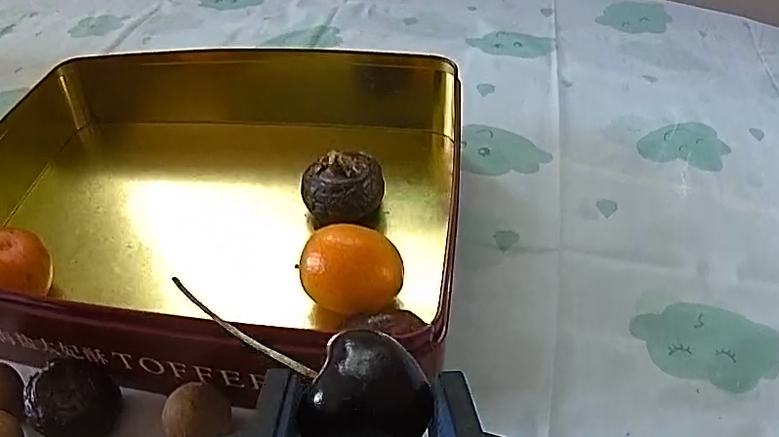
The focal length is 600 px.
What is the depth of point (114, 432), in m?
0.203
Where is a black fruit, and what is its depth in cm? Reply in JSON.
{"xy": [364, 408], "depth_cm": 10.8}
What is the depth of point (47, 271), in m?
0.242
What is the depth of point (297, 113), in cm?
33.0
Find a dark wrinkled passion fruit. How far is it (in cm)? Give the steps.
Pixel: (343, 183)
Opposite edges: (301, 191), (384, 183)
Apparent span = √((384 - 301)² + (191 - 183)²) = 83 px
Actual span ≈ 3.8 cm
Distance = focal length · actual span / apparent span = 600 · 3.8 / 83 = 27.5 cm
